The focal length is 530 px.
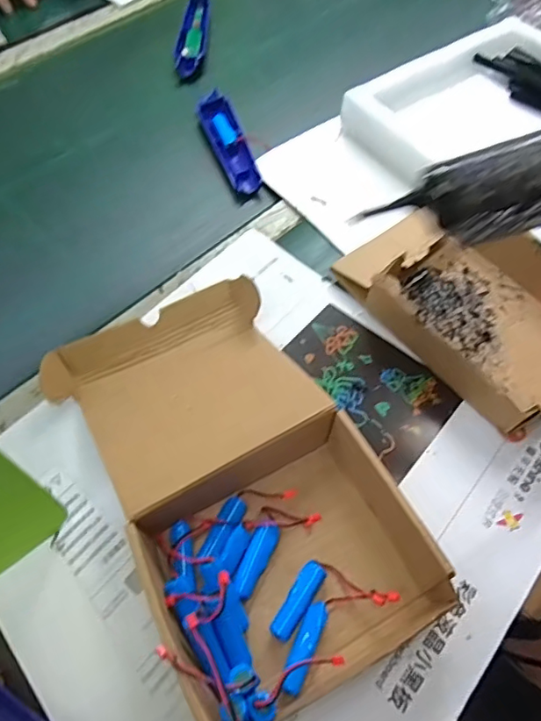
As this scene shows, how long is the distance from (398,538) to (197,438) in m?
0.162

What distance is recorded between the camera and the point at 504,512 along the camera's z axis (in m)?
0.387

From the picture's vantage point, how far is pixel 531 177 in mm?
261

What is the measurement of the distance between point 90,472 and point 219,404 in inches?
4.35

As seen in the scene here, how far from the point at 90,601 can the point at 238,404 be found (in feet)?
0.552

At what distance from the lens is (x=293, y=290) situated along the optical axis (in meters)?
0.494

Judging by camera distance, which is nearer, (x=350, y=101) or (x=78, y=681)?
(x=78, y=681)

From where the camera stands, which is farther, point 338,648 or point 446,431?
point 446,431

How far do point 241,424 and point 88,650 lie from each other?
176 millimetres

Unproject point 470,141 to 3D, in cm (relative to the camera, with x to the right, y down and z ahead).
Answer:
(23.3, -25.5, 61.3)

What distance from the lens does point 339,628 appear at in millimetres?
349

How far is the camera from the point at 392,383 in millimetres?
444

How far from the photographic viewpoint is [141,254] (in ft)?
1.767

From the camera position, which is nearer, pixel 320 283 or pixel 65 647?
pixel 65 647

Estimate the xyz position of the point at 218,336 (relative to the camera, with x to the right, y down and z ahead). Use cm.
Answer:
(-4.5, -2.1, 45.4)

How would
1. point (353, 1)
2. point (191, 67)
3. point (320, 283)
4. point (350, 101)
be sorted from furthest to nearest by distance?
point (353, 1)
point (191, 67)
point (350, 101)
point (320, 283)

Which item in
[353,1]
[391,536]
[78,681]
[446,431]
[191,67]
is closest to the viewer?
[78,681]

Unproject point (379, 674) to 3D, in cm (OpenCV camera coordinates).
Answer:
(6.9, 20.0, 33.4)

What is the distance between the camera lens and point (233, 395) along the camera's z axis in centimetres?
41.4

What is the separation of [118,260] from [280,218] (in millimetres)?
170

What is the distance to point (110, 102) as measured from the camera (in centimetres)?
63.4

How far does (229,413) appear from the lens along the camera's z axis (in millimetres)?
400

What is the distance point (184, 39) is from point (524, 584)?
713 millimetres
